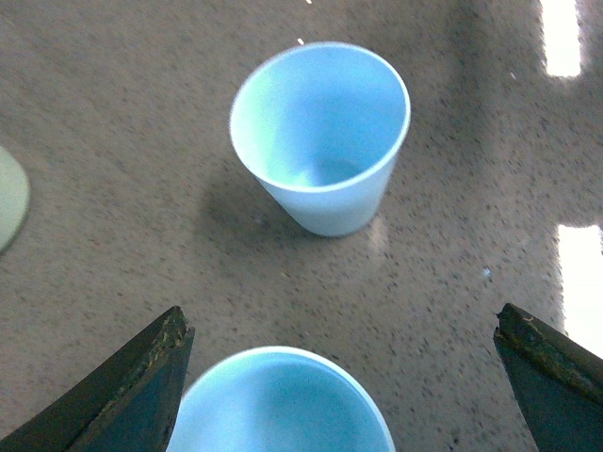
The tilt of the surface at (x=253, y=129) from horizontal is 85°.
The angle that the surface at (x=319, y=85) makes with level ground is 83°.
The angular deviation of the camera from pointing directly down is 24°.
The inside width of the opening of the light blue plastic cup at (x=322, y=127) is 70 mm.
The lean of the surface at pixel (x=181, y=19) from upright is 90°.
